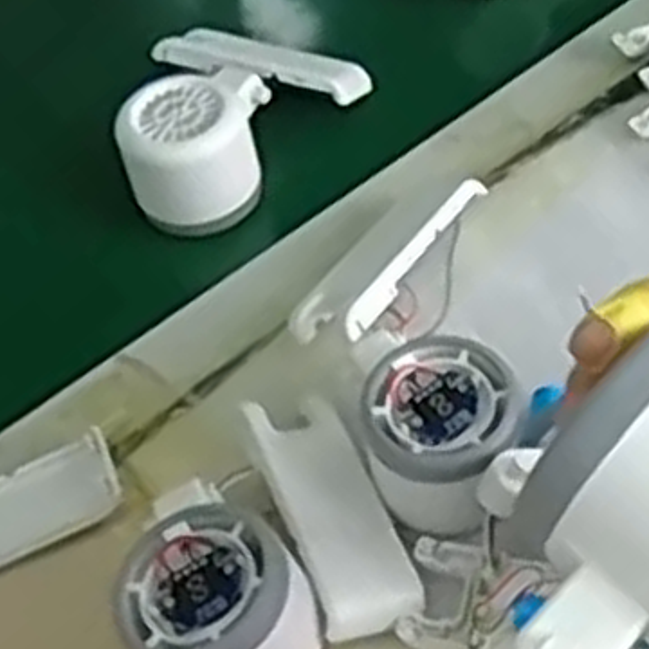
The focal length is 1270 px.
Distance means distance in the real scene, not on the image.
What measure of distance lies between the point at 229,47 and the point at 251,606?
0.314 meters

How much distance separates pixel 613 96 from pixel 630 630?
39.7cm

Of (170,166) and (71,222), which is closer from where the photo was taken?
(170,166)

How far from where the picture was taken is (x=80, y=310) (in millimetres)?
691

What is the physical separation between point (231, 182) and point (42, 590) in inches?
7.71

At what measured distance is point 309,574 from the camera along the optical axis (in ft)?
1.489

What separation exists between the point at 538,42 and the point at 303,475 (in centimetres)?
34.1

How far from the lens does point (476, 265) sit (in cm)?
55.7

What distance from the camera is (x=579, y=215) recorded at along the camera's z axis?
1.851ft

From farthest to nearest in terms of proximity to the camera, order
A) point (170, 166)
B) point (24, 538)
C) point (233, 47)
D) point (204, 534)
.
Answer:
point (233, 47), point (170, 166), point (24, 538), point (204, 534)

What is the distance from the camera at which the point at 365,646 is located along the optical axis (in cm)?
45.5

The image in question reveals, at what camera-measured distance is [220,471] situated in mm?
494

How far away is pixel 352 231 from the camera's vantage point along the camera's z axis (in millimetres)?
572

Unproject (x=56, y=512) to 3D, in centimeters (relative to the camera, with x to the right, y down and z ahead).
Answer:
(-10.0, 7.1, 50.1)

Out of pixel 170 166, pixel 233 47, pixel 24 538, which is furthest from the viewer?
pixel 233 47

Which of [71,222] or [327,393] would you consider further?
[71,222]

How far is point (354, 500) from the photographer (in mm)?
477

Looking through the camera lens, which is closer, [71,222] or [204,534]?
[204,534]

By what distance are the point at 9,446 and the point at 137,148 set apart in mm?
139

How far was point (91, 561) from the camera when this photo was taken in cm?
49.3

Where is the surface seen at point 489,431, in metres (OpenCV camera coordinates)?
(0.058, 0.038, 0.448)

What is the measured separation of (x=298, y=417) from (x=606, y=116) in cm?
21.3

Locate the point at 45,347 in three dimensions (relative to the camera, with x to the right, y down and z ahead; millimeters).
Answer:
(-144, 11, 688)
